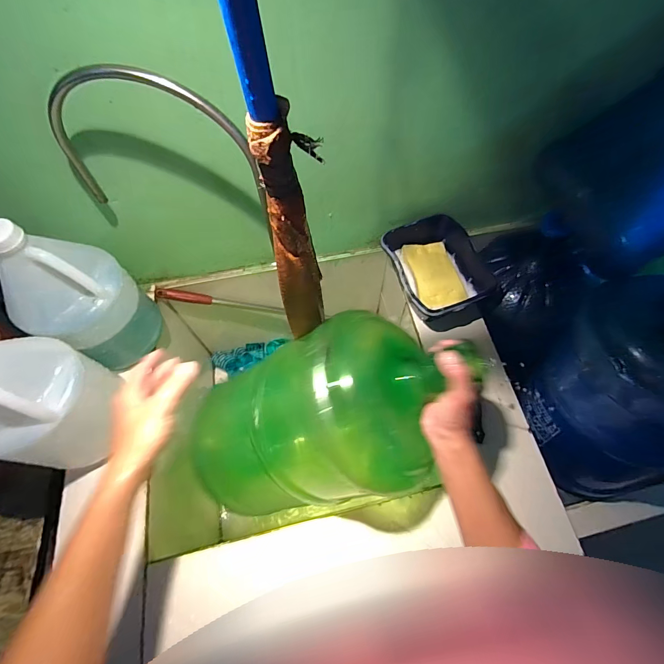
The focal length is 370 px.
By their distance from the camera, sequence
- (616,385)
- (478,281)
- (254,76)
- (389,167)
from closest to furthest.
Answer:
(254,76)
(616,385)
(389,167)
(478,281)

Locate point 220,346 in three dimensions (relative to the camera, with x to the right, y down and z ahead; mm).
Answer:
(-306, 34, 1057)

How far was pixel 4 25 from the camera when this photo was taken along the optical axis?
1.348ft

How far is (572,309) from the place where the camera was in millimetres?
625

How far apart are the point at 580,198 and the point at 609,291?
0.560 ft

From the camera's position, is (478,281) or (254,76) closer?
(254,76)

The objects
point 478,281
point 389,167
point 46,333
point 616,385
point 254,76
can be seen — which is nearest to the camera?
point 254,76

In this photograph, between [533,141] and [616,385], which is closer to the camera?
[616,385]

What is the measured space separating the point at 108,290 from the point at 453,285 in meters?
0.59

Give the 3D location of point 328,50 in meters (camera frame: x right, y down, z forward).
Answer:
(-0.003, -0.344, 0.424)

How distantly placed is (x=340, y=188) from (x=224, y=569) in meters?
0.63

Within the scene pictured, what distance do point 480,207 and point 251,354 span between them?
0.71m

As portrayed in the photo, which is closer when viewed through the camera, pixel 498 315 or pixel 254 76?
pixel 254 76

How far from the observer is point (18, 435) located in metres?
0.49

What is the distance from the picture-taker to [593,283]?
0.62 metres

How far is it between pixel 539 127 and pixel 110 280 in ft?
2.46

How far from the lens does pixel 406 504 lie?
1.908ft

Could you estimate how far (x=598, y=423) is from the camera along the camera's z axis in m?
0.54

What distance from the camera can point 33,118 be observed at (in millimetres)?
486

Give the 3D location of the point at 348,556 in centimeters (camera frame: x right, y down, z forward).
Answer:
(3.0, 33.9, 58.3)

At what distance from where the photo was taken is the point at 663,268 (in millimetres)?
614

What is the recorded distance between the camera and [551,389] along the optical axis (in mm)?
602

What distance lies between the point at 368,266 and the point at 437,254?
0.31m
